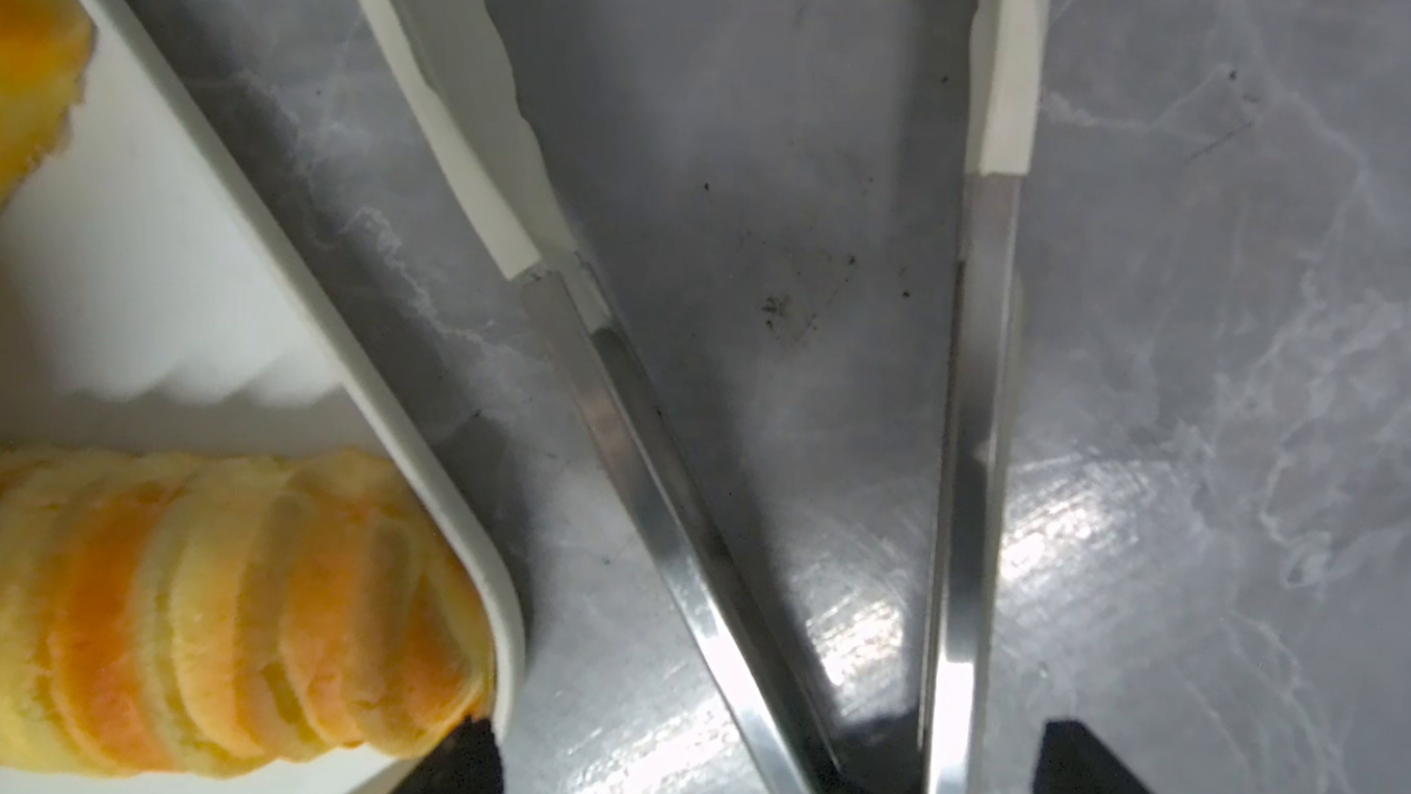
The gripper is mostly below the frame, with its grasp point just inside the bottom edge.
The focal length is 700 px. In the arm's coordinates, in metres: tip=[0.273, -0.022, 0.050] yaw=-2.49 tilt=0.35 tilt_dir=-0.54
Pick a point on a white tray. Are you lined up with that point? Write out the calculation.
White tray: at (137, 321)
Going straight down, the gripper lands at: (782, 613)
Gap right in the image ≈ -0.123 m
Gap up in the image ≈ 0.051 m
Image right, in the arm's axes = (cos(yaw), sin(yaw)) = (cos(-2.49), sin(-2.49)) = (-0.795, -0.606)
Image up, in the arm's axes = (-sin(yaw), cos(yaw)) = (0.606, -0.795)
Move = gap right × image right + gap up × image up = -0.123 × (-0.795, -0.606) + 0.051 × (0.606, -0.795) = (0.129, 0.034) m
Target = tip + move = (0.273, -0.022) + (0.129, 0.034) = (0.402, 0.012) m
Distance to move = √(0.129² + 0.034²) = 0.133 m
Lined up (within 0.02 m)? 0.133 ≥ 0.02, so no
